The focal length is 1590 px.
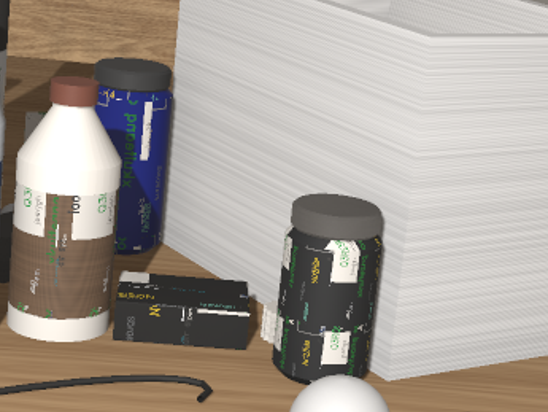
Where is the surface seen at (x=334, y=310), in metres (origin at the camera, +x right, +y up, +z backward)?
(0.037, -0.063, -0.962)

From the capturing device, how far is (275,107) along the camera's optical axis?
109.0 cm

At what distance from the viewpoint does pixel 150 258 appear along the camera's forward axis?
1195 millimetres

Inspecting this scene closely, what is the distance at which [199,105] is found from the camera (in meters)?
1.177

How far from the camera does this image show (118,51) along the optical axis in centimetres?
272.5

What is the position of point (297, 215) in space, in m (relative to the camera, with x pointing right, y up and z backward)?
(0.014, -0.006, -0.963)

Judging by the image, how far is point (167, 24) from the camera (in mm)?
2714

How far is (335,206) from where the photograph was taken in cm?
97.3

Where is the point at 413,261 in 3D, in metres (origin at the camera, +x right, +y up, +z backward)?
(0.087, -0.035, -0.986)

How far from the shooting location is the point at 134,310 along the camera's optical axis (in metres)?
1.019

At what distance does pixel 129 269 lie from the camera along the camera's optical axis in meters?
1.165

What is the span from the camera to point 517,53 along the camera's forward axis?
0.984 m
